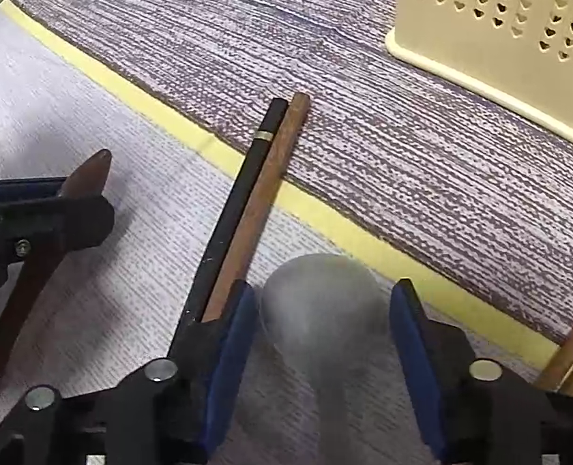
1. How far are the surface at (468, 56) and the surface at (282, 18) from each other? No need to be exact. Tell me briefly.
They're about 10 cm apart.
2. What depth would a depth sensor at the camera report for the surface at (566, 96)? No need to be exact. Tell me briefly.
It's 14 cm away.
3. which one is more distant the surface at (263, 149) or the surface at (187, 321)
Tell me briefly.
The surface at (263, 149), by depth.
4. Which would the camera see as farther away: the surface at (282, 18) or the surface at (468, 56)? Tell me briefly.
Farther: the surface at (282, 18)
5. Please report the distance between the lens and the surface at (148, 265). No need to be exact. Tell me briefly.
The surface at (148, 265) sits about 14 cm away.
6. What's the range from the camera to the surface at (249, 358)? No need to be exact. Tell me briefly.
It's roughly 12 cm from the lens.
